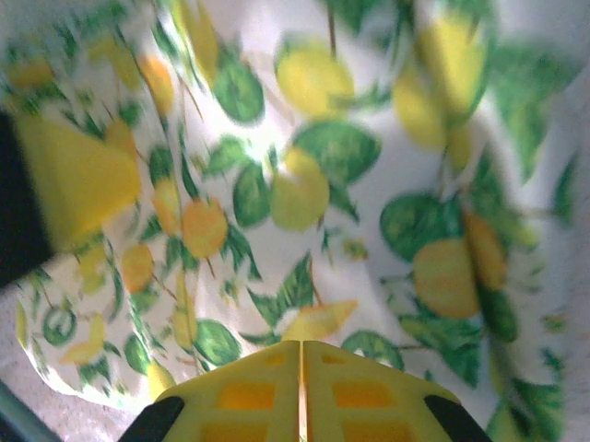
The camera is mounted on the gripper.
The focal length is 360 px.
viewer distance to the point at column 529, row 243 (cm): 9.4
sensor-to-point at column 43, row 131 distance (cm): 8.7
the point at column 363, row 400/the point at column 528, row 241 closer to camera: point at column 363, row 400
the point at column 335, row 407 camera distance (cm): 6.1
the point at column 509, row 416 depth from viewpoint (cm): 11.0
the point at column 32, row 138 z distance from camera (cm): 8.4
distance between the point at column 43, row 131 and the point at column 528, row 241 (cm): 12.5
